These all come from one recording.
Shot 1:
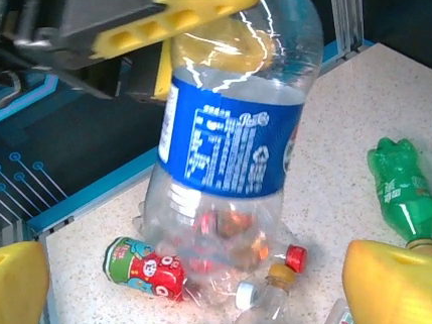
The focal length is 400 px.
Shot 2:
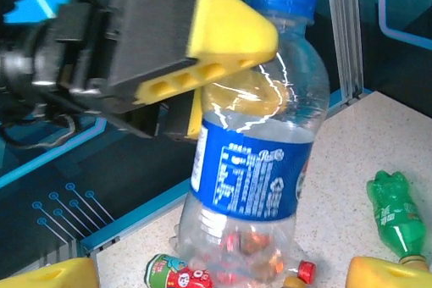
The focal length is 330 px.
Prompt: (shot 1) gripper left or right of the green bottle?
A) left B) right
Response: A

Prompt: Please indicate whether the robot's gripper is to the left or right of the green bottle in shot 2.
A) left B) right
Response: A

